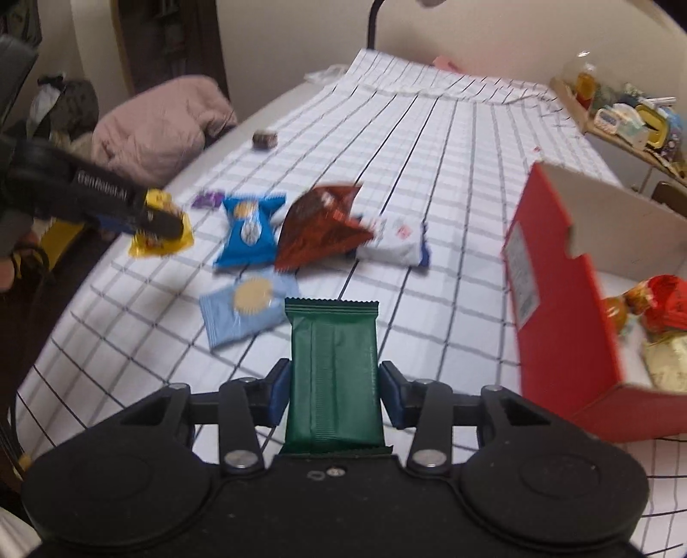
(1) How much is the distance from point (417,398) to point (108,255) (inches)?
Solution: 15.1 inches
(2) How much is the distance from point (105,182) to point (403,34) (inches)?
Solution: 44.8 inches
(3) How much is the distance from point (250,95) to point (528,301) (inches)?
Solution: 52.4 inches
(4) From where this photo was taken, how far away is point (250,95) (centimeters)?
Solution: 112.2 centimeters
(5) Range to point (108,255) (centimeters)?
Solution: 31.5 centimeters
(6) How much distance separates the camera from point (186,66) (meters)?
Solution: 2.166 meters
